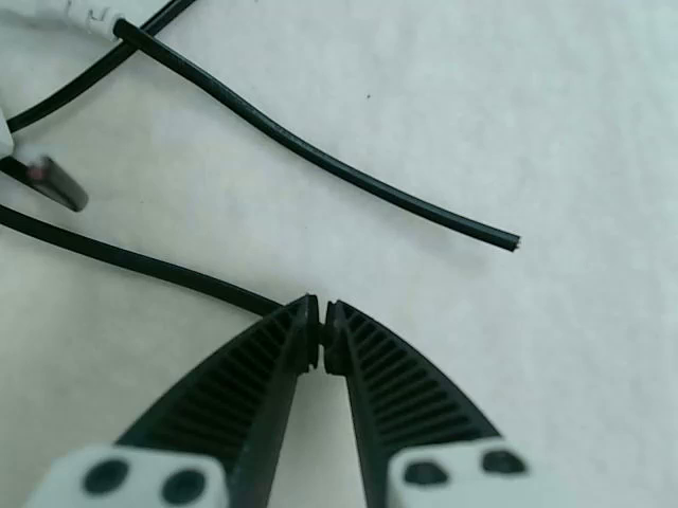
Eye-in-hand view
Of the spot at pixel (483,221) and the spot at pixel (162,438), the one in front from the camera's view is the spot at pixel (162,438).
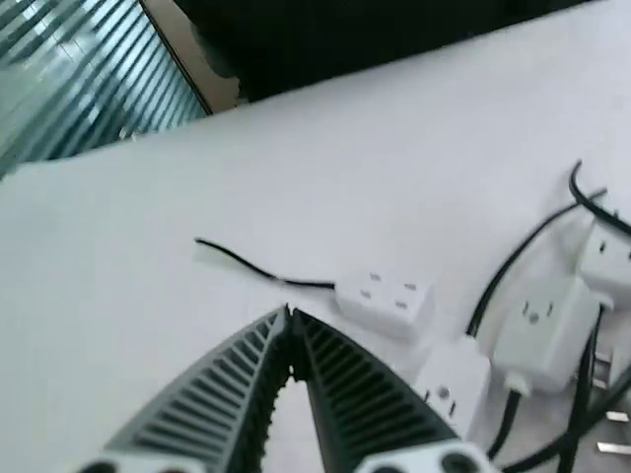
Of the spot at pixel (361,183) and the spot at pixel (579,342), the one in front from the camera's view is the spot at pixel (579,342).
